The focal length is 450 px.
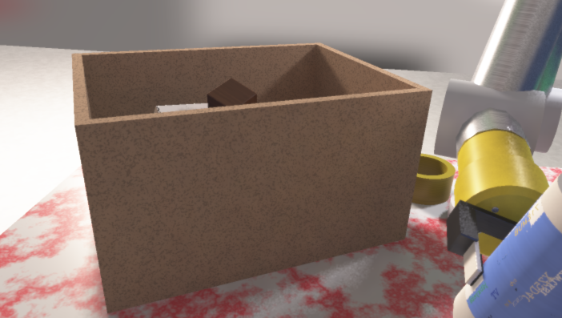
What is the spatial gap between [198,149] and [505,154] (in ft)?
0.93

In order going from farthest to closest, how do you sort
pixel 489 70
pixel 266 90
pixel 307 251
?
pixel 266 90 > pixel 307 251 > pixel 489 70

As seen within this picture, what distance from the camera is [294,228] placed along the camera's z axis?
55.1cm

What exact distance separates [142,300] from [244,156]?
20.1 centimetres

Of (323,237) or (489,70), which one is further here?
(323,237)

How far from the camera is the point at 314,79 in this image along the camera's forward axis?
0.81 m

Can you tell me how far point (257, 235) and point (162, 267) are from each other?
11.3 cm

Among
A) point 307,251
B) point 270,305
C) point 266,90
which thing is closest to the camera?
point 270,305

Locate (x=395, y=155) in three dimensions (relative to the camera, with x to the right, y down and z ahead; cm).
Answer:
(14.6, -0.4, 56.8)

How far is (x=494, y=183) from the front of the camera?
0.34 meters

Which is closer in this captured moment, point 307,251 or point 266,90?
point 307,251

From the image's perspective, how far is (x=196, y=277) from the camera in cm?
52.3

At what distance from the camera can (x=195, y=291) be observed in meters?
0.53

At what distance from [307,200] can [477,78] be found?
0.23 meters

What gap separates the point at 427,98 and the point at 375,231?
0.620 ft

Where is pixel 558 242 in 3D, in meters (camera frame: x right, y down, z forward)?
(0.150, 0.045, 0.239)

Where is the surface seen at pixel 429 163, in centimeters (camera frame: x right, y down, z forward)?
(26.2, 0.9, 78.9)

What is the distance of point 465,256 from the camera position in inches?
12.47

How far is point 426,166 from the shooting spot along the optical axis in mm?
794

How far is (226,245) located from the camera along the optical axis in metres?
0.52

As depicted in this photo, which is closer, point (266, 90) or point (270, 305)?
point (270, 305)

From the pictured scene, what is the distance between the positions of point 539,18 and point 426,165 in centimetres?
36.6

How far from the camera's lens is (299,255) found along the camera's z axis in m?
0.57
